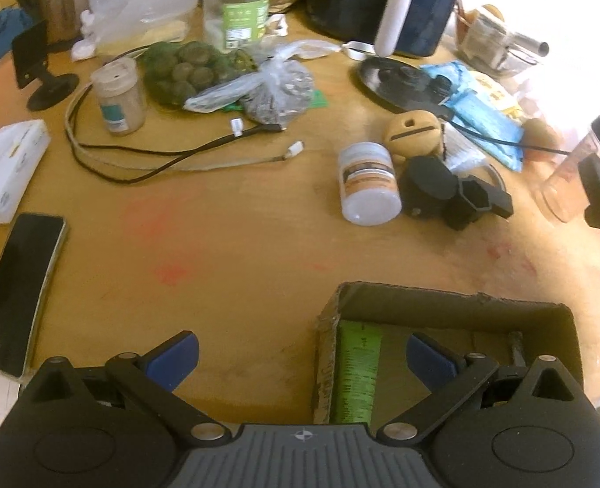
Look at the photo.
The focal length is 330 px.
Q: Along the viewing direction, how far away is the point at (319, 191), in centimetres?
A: 30.1 cm
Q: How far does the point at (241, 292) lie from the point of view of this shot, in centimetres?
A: 24.8 cm
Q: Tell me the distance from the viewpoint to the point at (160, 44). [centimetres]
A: 33.2 cm
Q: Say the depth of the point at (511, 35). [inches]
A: 15.1 in
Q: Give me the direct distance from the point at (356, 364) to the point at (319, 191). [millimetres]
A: 155 mm
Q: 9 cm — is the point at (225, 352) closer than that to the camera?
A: nope
